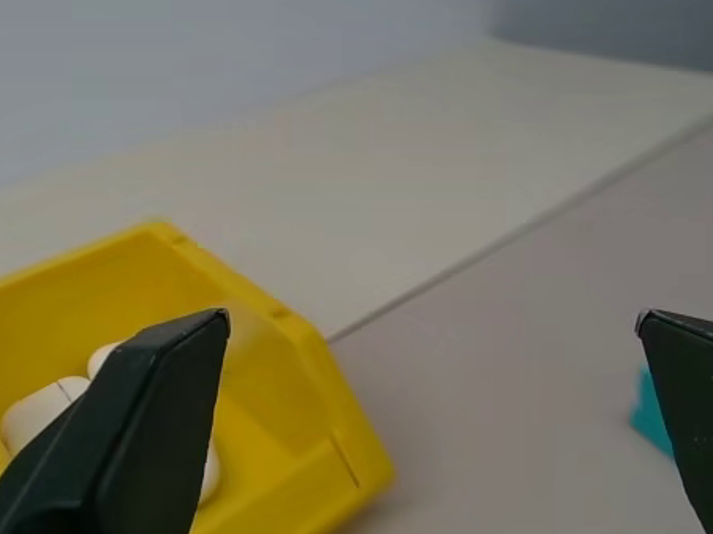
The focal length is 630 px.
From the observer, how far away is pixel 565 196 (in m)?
0.464

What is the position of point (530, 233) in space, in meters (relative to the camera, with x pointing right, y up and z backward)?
(0.118, 0.023, -0.420)

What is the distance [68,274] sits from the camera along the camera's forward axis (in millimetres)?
289

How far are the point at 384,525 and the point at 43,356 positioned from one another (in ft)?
0.575

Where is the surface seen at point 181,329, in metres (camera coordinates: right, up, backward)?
(-0.025, -0.009, -0.088)

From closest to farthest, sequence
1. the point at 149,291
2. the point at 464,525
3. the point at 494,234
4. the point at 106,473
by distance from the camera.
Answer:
the point at 106,473
the point at 464,525
the point at 149,291
the point at 494,234

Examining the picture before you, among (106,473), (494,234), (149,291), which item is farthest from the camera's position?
(494,234)

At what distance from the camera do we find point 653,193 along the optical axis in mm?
459

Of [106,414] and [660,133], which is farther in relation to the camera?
[660,133]

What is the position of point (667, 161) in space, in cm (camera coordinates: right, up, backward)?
(25.6, 8.7, -50.6)

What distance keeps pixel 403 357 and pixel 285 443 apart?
0.274ft

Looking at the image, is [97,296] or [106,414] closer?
[106,414]

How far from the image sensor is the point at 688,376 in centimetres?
8.6

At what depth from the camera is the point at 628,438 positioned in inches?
9.83

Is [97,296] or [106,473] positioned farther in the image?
[97,296]

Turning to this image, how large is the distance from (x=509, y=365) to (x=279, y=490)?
0.144 m

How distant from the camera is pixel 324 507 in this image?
20.4 cm

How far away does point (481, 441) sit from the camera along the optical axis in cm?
25.7

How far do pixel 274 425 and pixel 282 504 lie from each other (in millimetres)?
58

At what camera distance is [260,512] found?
195 mm

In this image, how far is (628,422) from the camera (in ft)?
0.845

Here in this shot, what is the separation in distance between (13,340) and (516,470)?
0.225 meters
